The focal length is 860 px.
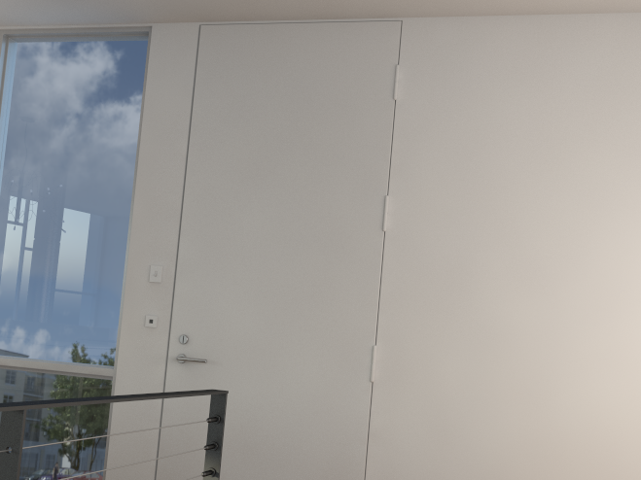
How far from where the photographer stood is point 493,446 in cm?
317

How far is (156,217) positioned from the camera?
371 cm

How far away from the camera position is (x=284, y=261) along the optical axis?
11.5ft

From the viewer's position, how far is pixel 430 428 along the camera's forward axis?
10.7 ft

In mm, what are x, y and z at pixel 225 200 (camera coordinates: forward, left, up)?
(3627, 397, 163)

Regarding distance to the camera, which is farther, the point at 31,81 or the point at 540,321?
the point at 31,81

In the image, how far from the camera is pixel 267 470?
3408mm

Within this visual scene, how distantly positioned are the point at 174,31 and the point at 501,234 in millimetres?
1679

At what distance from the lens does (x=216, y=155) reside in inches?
144

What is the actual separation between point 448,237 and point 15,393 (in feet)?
6.84

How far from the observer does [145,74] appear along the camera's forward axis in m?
3.84

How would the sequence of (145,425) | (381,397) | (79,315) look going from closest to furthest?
1. (381,397)
2. (145,425)
3. (79,315)

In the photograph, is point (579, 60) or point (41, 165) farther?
point (41, 165)

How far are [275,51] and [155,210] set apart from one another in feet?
2.78

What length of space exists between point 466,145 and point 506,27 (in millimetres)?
484

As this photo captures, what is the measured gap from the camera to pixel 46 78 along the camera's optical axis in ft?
13.3

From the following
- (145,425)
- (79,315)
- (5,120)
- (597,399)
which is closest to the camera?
(597,399)

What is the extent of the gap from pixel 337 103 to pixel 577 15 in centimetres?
99

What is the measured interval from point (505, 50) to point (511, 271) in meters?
0.87

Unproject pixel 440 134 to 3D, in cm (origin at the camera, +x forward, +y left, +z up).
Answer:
(340, -47, 41)

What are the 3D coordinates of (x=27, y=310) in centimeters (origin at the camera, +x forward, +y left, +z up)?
(392, 132, -32)

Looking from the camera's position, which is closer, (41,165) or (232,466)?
(232,466)

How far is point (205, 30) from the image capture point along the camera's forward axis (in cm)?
376
